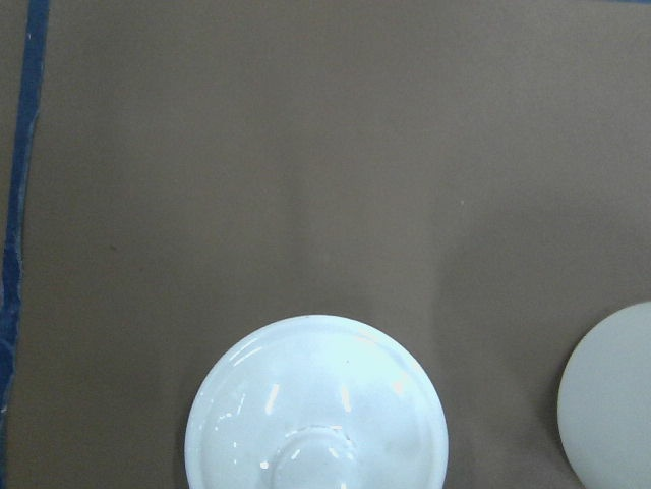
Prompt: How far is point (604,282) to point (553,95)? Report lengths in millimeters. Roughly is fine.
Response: Approximately 90 millimetres.

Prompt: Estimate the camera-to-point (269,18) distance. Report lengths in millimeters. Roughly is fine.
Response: Approximately 221 millimetres.

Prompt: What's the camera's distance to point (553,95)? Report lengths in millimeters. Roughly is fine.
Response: Approximately 220 millimetres.

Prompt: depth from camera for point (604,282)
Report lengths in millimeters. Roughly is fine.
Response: Approximately 215 millimetres.

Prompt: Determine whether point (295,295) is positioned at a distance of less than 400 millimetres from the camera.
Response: Yes.

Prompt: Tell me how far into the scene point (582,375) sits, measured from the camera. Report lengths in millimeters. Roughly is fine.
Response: Approximately 198 millimetres.

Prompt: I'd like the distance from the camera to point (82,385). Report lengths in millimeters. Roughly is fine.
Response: Approximately 208 millimetres.

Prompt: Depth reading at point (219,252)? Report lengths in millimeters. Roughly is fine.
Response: Approximately 213 millimetres.

